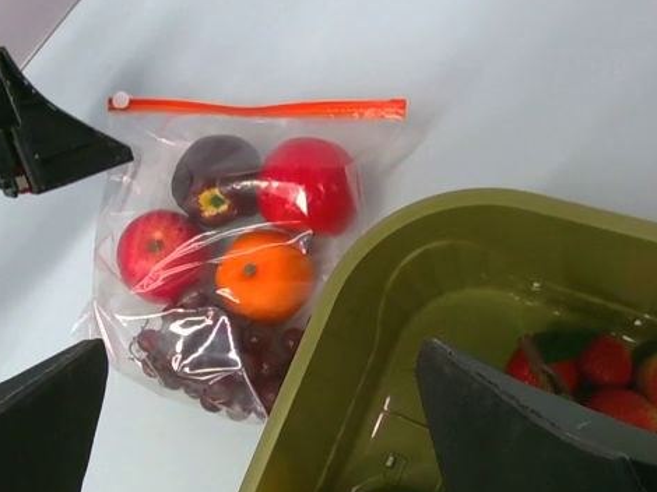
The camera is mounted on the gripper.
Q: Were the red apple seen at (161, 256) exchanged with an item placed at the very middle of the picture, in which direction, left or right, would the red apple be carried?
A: right
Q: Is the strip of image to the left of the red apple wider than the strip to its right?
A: no
